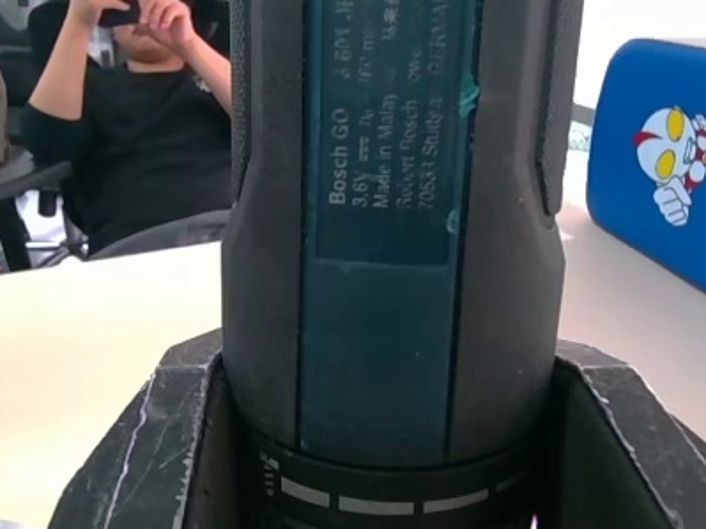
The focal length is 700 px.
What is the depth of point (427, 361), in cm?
6.7
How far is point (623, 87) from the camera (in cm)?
65.5
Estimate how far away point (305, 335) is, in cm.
6.8
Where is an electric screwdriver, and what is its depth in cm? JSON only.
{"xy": [406, 27], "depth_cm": 6.0}
